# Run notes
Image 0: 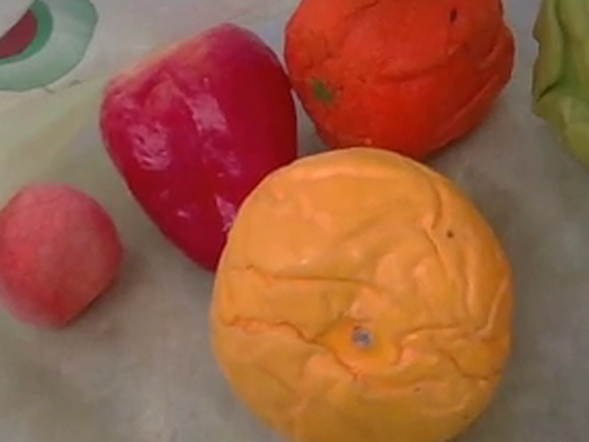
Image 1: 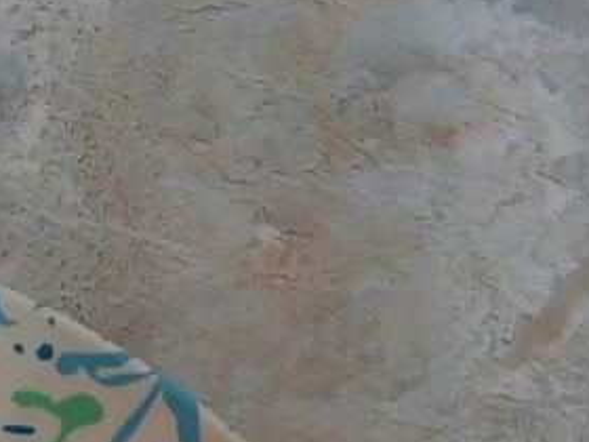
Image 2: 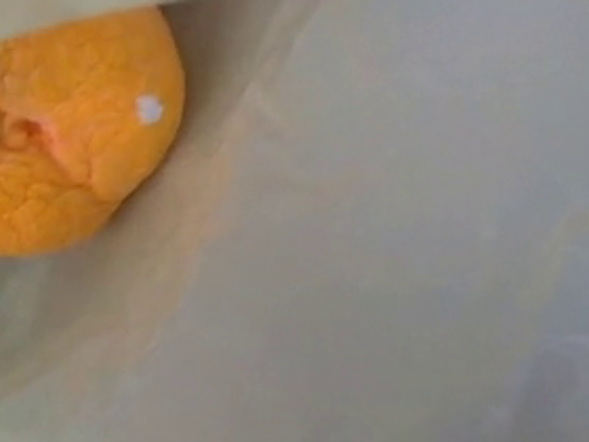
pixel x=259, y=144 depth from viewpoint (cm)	16.8
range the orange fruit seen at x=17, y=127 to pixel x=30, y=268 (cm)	5.6
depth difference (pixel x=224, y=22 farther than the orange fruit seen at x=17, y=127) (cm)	2.7
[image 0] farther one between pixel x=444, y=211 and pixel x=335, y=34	pixel x=335, y=34
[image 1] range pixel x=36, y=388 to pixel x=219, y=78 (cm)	6.1
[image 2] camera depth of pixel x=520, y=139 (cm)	13.6
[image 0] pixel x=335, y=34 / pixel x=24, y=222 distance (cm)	10.0
